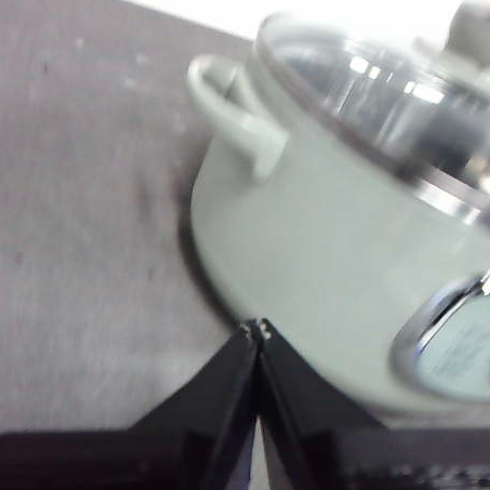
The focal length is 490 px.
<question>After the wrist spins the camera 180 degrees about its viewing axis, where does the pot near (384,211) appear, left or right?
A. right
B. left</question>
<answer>B</answer>
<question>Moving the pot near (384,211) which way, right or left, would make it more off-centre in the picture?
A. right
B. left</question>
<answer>A</answer>
